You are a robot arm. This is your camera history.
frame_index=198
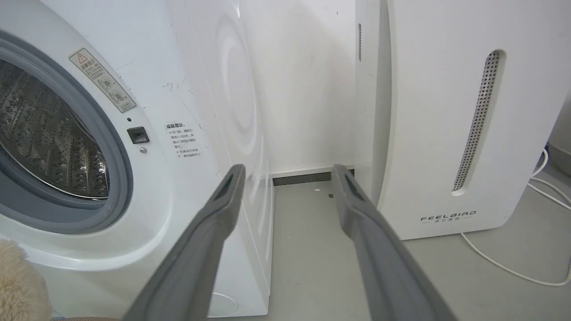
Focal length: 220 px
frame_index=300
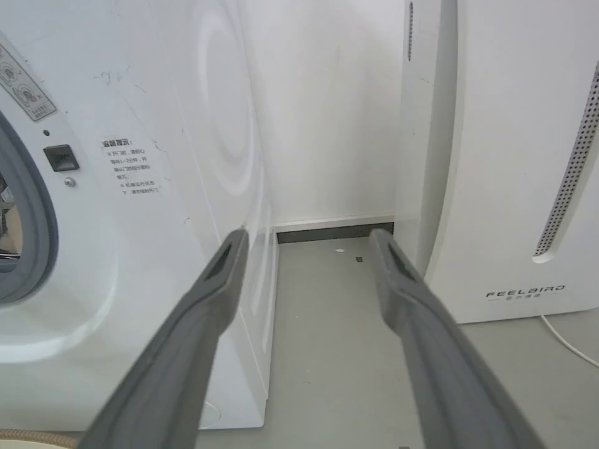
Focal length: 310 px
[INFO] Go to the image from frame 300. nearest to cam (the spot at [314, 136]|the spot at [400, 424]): spot at [400, 424]
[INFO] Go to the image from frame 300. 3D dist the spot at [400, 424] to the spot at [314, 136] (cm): 61.9
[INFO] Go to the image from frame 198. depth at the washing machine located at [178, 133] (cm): 26.9
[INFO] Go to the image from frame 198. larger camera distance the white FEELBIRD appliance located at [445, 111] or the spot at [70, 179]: spot at [70, 179]
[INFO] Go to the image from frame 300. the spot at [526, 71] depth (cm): 34.1
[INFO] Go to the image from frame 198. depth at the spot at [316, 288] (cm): 55.7
